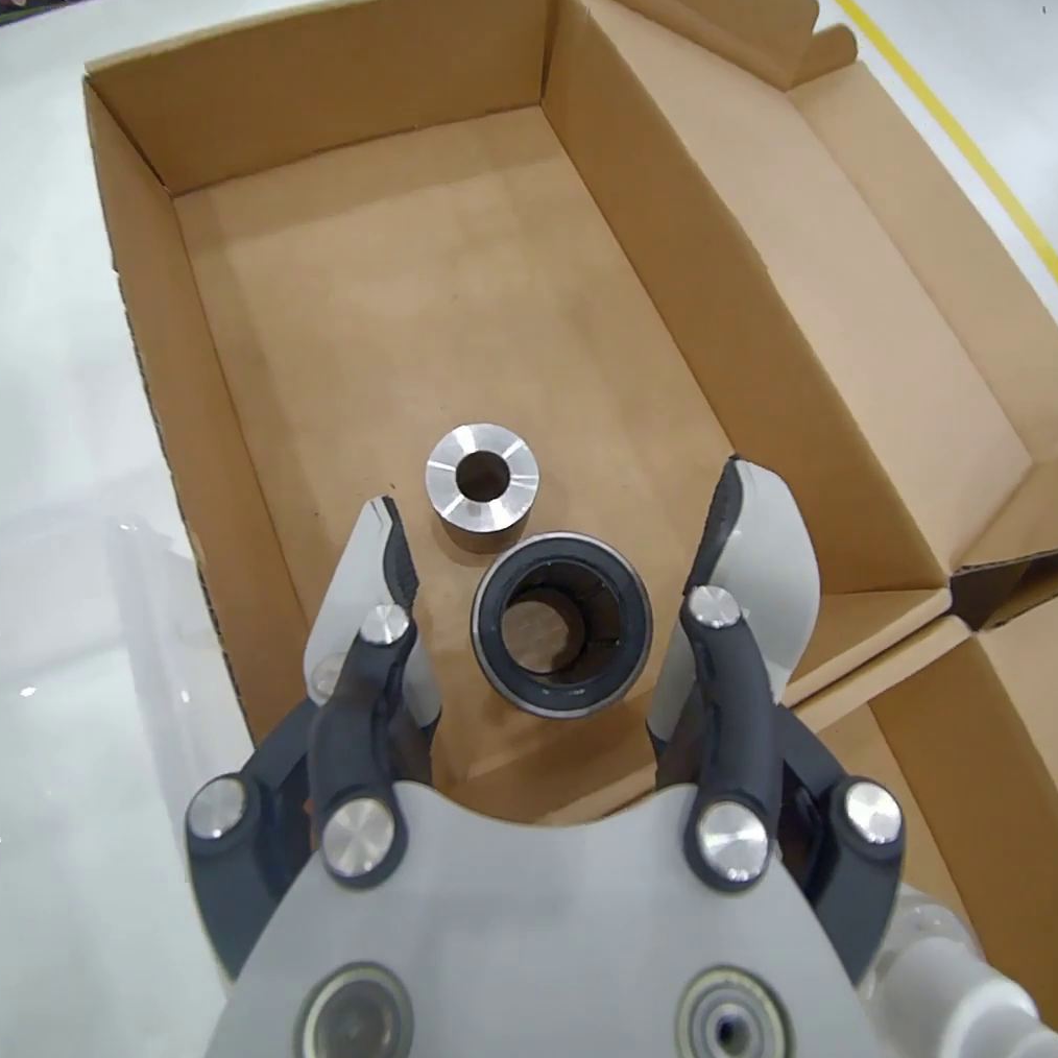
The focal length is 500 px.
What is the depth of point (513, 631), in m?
0.201
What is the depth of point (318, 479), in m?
0.209
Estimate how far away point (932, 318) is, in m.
0.287
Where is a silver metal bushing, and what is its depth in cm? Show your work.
Position in the image: (517, 465)
Edge pixels: (436, 444), (527, 516)
Size in the image = √((527 - 436)² + (516 - 444)²) = 116 px
Physical size ≈ 3.8 cm
Depth = focal length · physical size / size in the image = 500 · 3.8 / 116 = 16.4 cm
